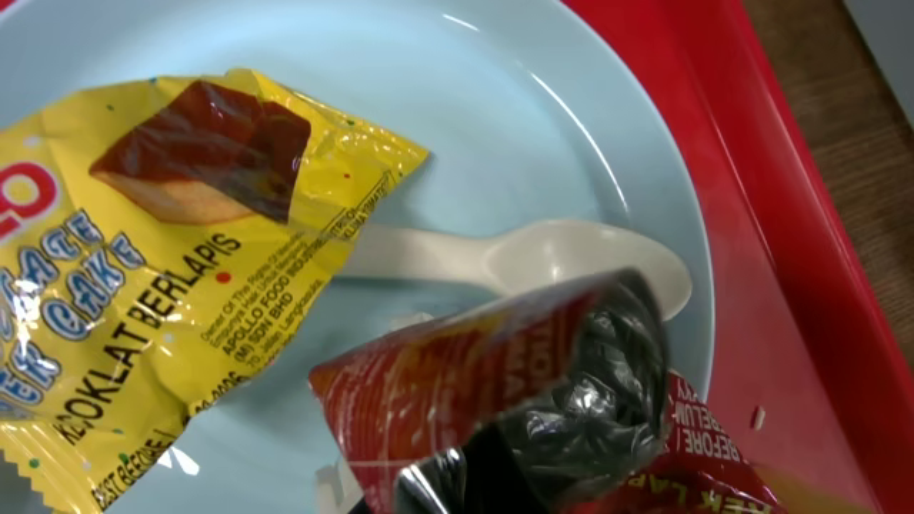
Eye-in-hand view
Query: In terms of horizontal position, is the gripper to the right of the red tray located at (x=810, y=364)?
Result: No.
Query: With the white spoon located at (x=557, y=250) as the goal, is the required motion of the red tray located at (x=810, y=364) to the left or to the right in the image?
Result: left
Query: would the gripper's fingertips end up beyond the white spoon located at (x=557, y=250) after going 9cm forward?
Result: Yes.
